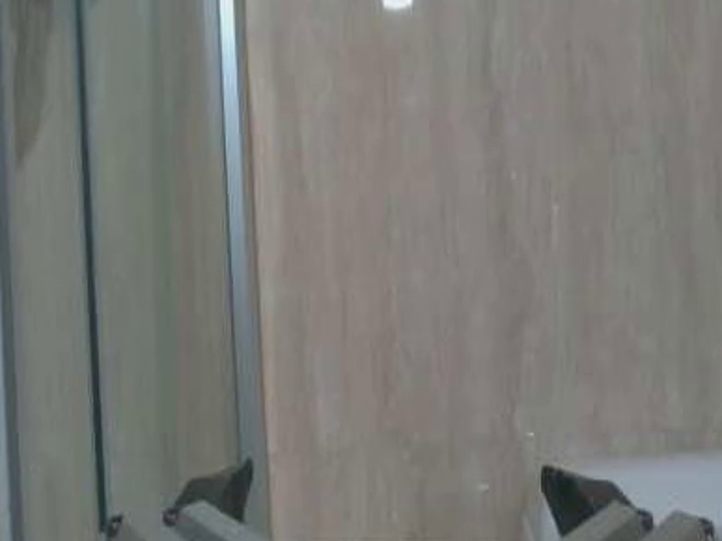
point (x=372, y=446) z distance from camera:
0.813 metres
point (x=107, y=405) distance from viewpoint:
0.488 metres
camera depth of point (x=441, y=131):
0.848 metres
point (x=439, y=47) camera depth:
0.859 metres
